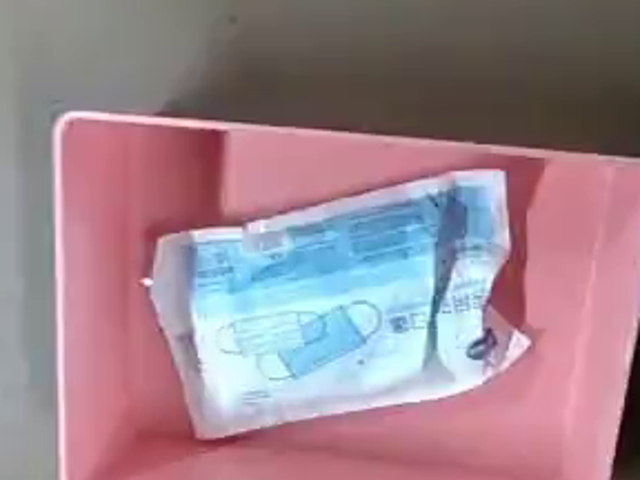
Work out how far the point at [614, 21] is from the camera's viewpoint. (Unit: m)
0.511
The point at [158, 216] — depth (m)?
0.574
What is the distance between the camera and the point at [83, 52] (m)?
0.569
Need depth of the point at [367, 74] from the camera. (Unit: m)
0.542
what is distance of the point at [363, 27] to the camera
(Unit: m)
0.537
Is the point at [374, 27] less than 1 metre from the camera? (yes/no)
Yes
